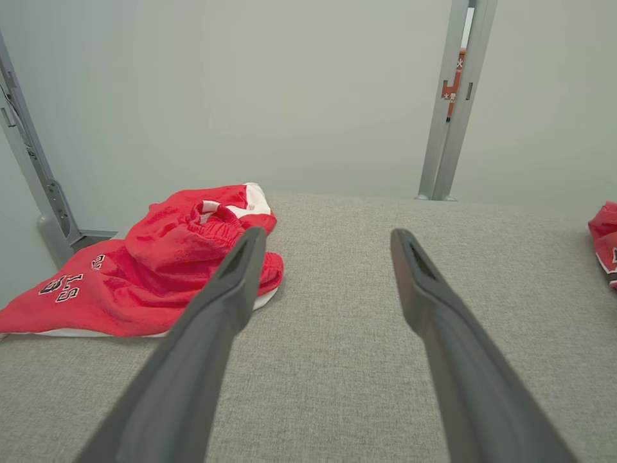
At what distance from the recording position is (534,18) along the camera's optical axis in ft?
1.784

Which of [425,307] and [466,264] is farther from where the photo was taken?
[466,264]

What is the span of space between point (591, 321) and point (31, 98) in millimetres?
1076

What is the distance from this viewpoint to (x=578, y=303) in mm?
261

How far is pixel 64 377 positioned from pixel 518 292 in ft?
1.205

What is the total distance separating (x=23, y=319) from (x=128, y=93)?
0.602m

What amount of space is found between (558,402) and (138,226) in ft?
1.296

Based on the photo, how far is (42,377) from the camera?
0.734ft

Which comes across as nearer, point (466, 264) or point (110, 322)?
point (110, 322)

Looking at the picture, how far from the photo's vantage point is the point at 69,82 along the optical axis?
2.272 feet

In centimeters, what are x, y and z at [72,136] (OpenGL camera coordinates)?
(-57.6, 23.2, -76.0)

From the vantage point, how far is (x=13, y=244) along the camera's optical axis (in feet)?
1.929

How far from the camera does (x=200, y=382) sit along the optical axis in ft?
0.214

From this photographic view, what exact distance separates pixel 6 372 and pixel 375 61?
69.1 cm

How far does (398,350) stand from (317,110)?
0.570 meters

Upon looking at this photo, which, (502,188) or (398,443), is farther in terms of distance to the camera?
(502,188)

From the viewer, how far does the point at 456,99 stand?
63.7 cm

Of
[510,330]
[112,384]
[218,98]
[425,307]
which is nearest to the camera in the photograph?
[425,307]

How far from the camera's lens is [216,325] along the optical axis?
0.241ft

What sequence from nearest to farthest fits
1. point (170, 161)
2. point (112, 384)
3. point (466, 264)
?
point (112, 384)
point (466, 264)
point (170, 161)

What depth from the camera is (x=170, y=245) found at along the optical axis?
248 millimetres

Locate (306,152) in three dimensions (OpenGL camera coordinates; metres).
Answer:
(-0.003, 0.185, -0.728)

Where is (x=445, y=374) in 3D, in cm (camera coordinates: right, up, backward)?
(2.8, -3.0, -6.4)
